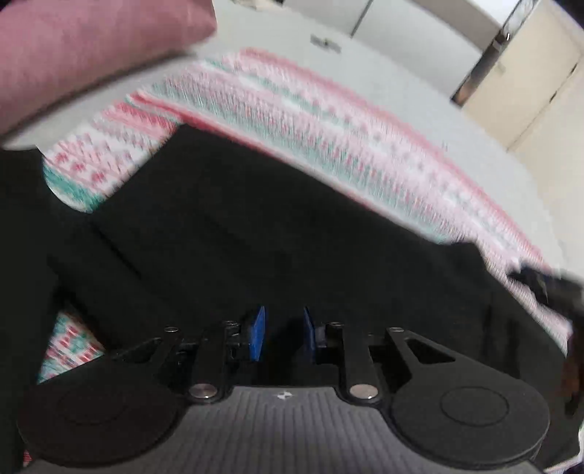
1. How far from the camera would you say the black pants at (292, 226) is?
18.1cm
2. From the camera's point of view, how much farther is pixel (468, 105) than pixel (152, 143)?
144.2cm
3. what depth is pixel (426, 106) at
68.6cm
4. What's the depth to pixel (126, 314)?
13.0cm
